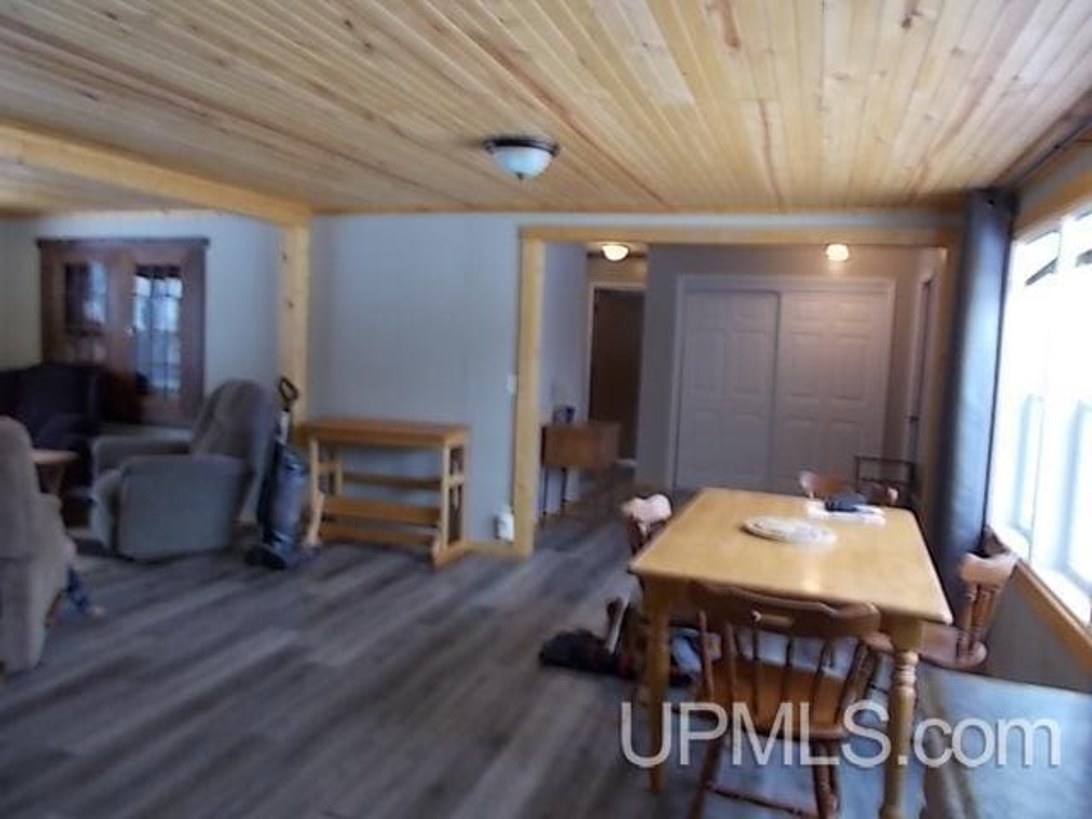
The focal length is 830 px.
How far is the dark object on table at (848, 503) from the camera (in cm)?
331.2
